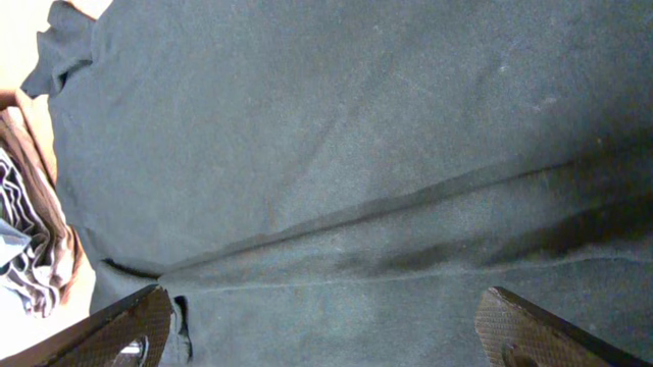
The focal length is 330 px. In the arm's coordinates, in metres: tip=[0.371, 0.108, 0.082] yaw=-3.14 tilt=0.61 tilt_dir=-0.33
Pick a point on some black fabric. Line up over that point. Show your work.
Black fabric: at (343, 161)
Going straight down, the gripper lands at: (422, 215)
Offset right in the image ≈ -0.049 m
Offset up in the image ≈ 0.022 m
Image right, in the arm's axes = (cos(yaw), sin(yaw)) = (cos(-3.14), sin(-3.14)) = (-1.000, -0.002)
Image up, in the arm's axes = (-sin(yaw), cos(yaw)) = (0.002, -1.000)
Move = offset right * image right + offset up * image up = -0.049 * (-1.000, -0.002) + 0.022 * (0.002, -1.000) = (0.049, -0.022) m
New position = tip + move = (0.371, 0.108) + (0.049, -0.022) = (0.420, 0.086) m
Distance to move = sqrt(0.049^2 + (-0.022)^2) = 0.054 m
Already lined up (within 0.02 m)? 0.054 >= 0.02, so no
